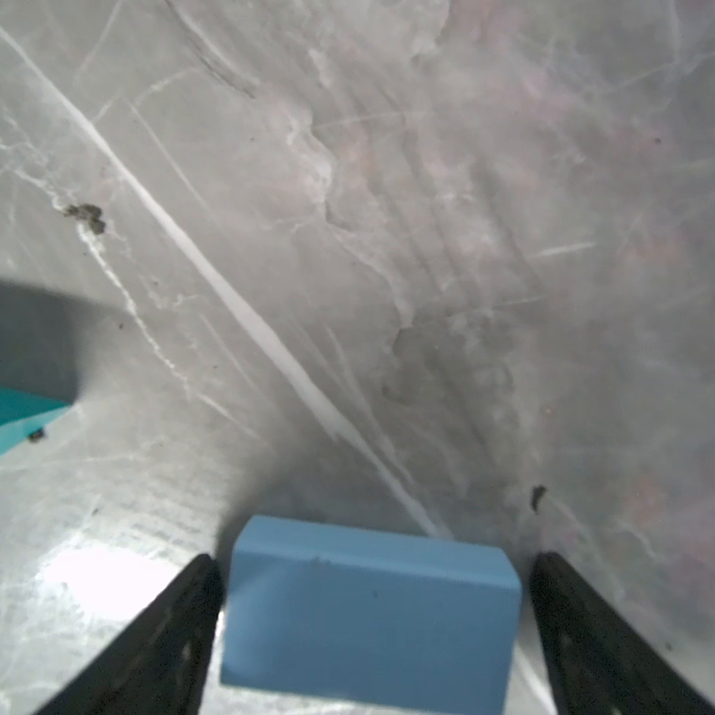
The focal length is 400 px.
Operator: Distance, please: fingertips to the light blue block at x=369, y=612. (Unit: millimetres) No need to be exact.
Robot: 17 mm
